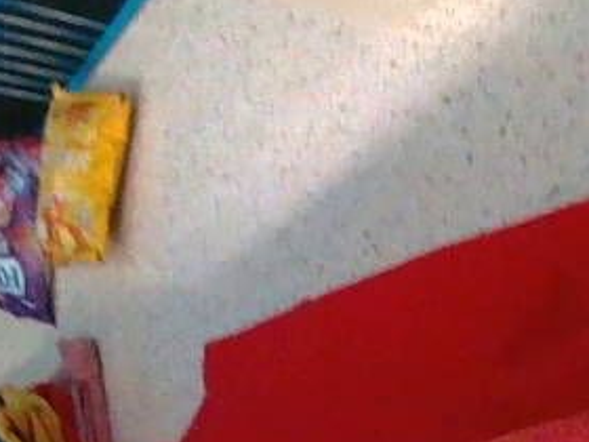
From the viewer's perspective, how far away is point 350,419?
1.257 ft

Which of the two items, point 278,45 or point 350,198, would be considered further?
point 278,45

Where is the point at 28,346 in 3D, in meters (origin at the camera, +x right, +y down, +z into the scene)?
(-0.249, 0.117, 0.761)

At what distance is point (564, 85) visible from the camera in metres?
0.335

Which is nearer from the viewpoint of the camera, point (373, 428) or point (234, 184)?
point (373, 428)

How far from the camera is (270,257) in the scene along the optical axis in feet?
1.573

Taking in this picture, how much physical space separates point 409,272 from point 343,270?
0.064 m

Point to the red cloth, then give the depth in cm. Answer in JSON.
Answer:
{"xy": [543, 400], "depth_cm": 30.8}

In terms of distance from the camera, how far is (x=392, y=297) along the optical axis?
376 mm

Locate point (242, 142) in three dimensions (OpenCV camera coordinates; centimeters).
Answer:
(-3.1, -4.7, 50.8)

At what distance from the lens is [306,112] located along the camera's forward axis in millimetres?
462

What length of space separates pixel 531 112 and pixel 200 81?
0.261m

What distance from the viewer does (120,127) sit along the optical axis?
60.4 cm

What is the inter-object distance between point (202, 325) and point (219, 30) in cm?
18.8

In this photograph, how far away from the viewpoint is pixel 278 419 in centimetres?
41.9

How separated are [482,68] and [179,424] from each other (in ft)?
1.029

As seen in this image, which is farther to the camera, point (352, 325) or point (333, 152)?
point (333, 152)

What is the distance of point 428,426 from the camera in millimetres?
348
